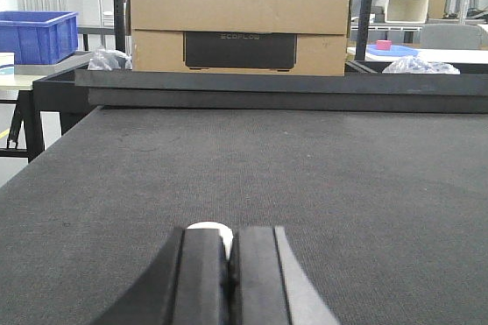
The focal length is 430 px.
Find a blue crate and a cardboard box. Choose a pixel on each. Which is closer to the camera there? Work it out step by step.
Blue crate: at (40, 37), depth ~ 142.9 cm
Cardboard box: at (246, 6), depth ~ 89.2 cm
Comparison: 89.2 < 142.9
Answer: cardboard box
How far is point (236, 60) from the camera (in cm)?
91.7
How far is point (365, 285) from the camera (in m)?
0.374
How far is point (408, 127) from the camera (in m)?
0.819
